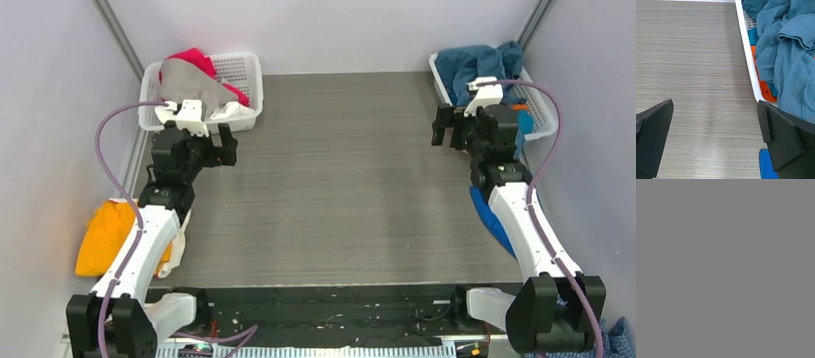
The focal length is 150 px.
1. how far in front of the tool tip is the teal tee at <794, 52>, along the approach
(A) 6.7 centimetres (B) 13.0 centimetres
(B)
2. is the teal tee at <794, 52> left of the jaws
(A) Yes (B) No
(B)
